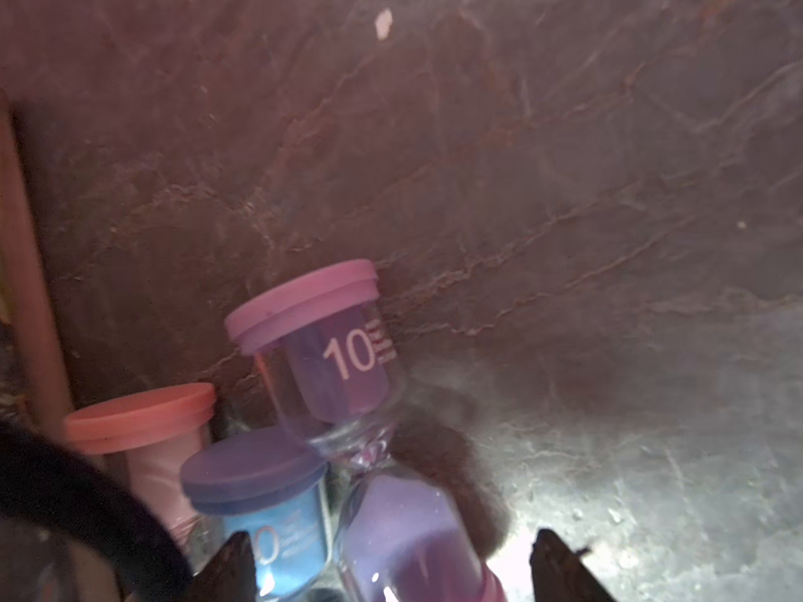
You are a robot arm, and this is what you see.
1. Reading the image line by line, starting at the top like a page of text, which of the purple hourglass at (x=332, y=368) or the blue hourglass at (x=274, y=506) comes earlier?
the purple hourglass
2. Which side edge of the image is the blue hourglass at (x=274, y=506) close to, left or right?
left
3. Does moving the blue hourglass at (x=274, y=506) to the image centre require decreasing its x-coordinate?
no
